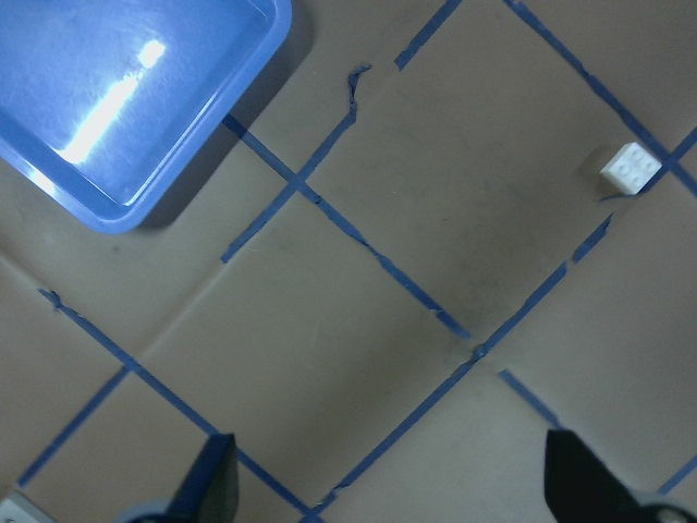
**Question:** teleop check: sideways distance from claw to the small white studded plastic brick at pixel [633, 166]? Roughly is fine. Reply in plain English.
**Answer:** Looks like 23 centimeters to the right.

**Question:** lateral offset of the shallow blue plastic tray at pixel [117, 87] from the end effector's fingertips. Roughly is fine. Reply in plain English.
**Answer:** About 22 centimeters to the left, I think.

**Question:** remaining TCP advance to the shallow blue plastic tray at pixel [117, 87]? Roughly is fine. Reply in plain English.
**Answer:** 31 centimeters ahead.

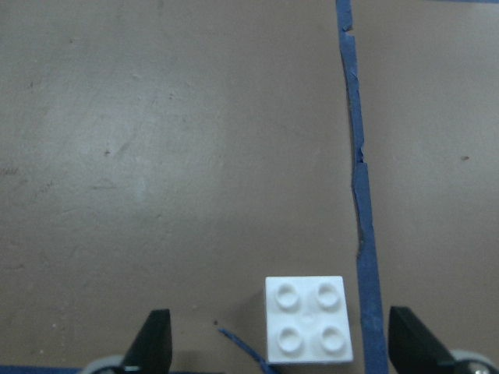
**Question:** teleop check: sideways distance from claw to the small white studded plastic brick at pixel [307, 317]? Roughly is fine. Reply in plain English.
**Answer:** Looks like 1 centimeter to the right.

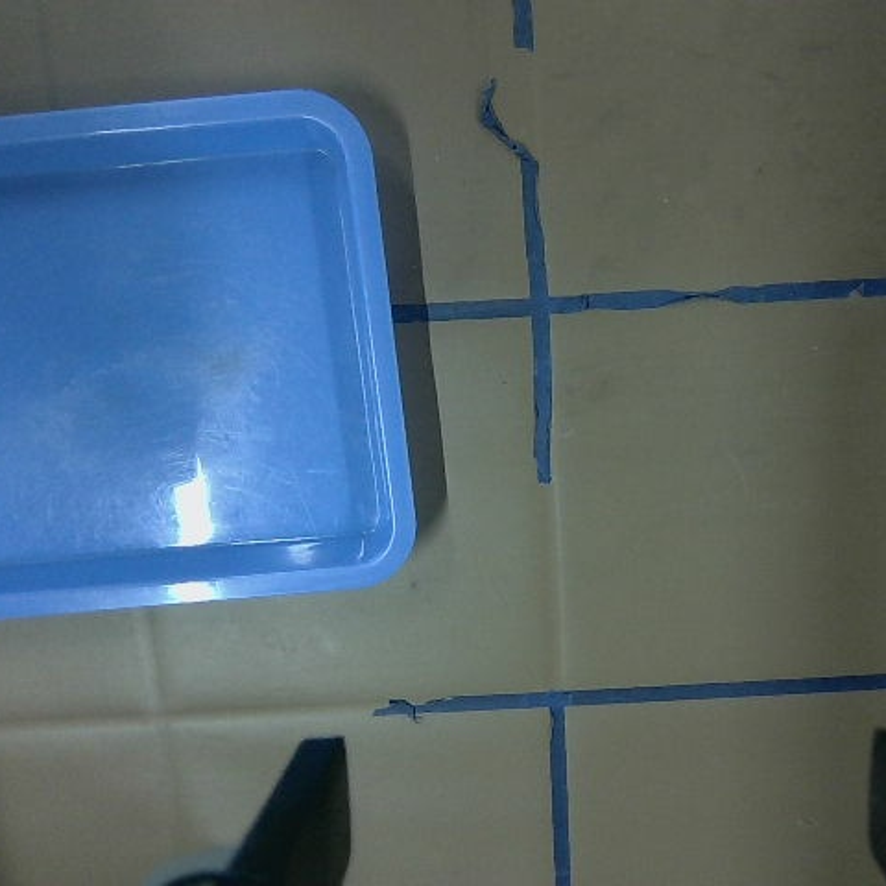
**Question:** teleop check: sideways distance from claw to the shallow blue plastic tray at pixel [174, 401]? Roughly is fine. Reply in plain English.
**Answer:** Looks like 22 centimeters to the left.

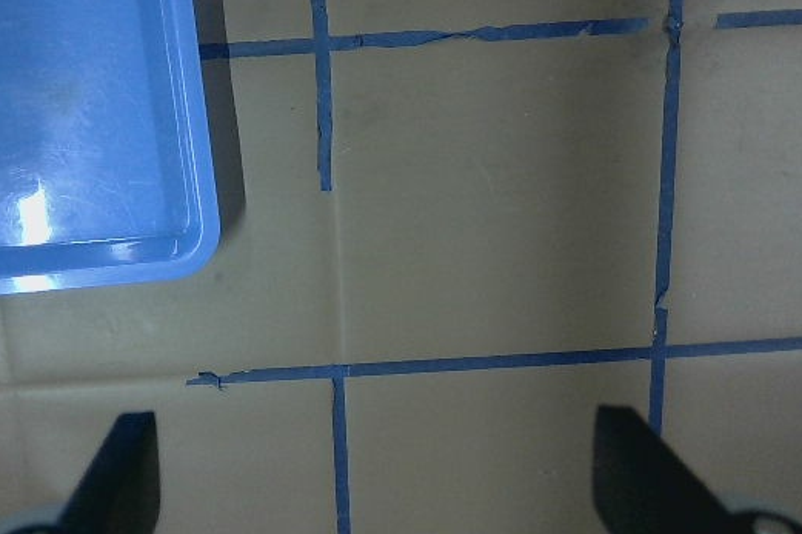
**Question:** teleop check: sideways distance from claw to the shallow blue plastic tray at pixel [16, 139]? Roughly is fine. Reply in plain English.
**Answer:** Looks like 22 centimeters to the left.

